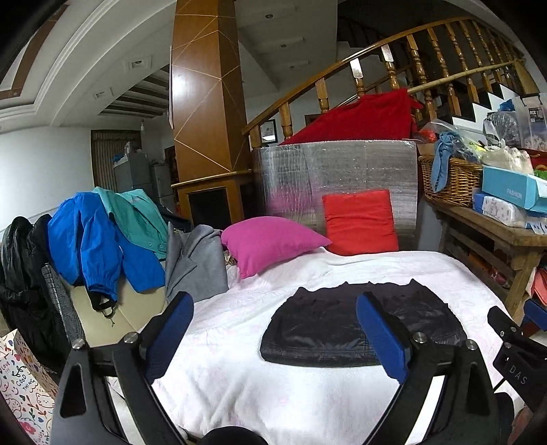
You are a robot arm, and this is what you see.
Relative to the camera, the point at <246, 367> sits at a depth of 43.4 cm.
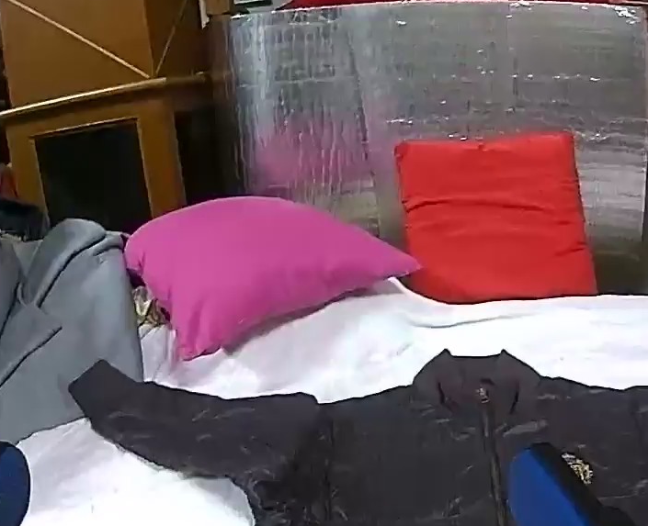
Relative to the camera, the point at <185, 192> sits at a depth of 119.7 cm.
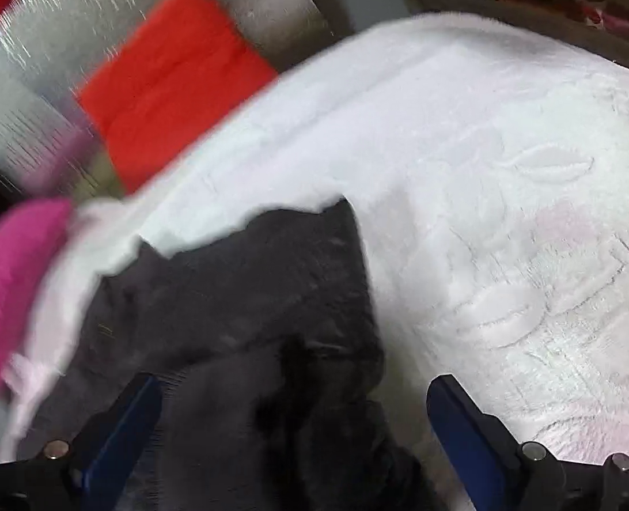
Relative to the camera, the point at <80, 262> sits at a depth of 50.4 cm.
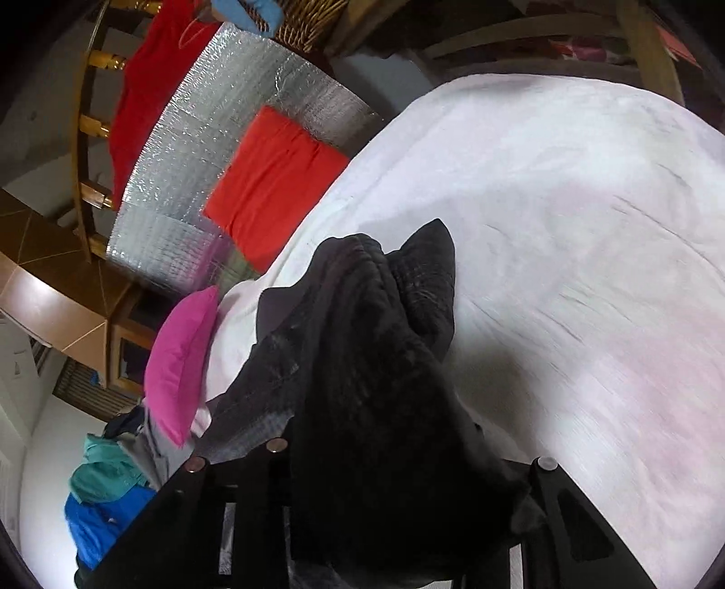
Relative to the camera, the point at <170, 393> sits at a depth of 50.6 cm.
